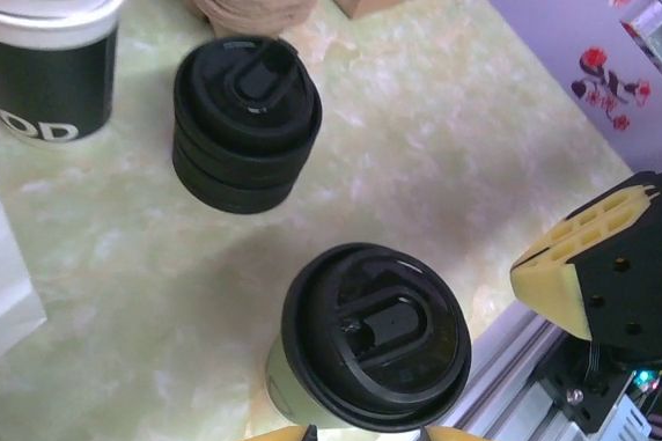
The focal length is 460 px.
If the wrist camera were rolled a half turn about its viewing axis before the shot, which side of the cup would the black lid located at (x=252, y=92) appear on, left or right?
right
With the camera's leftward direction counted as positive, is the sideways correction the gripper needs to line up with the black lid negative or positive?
positive
